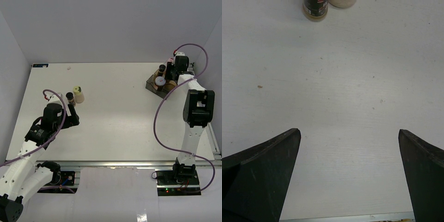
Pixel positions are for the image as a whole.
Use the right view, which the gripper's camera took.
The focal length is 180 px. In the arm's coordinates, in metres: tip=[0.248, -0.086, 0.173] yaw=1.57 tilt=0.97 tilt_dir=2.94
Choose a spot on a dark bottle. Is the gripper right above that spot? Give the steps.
Dark bottle: at (315, 8)
Going straight down, the gripper lands at: (325, 127)
Error right in the image ≈ -0.022 m
Error up in the image ≈ 0.174 m
Image right, in the arm's axes = (cos(yaw), sin(yaw)) = (cos(1.57), sin(1.57)) = (0.001, 1.000)
Image up, in the arm's axes = (-sin(yaw), cos(yaw)) = (-1.000, 0.001)
Move = error right · image right + error up · image up = -0.022 · (0.001, 1.000) + 0.174 · (-1.000, 0.001) = (-0.174, -0.022) m
New position = tip + move = (0.248, -0.086) + (-0.174, -0.022) = (0.074, -0.108) m
Distance to move = √((-0.174)² + (-0.022)²) = 0.175 m
Lined up (within 0.02 m)? 0.175 ≥ 0.02, so no
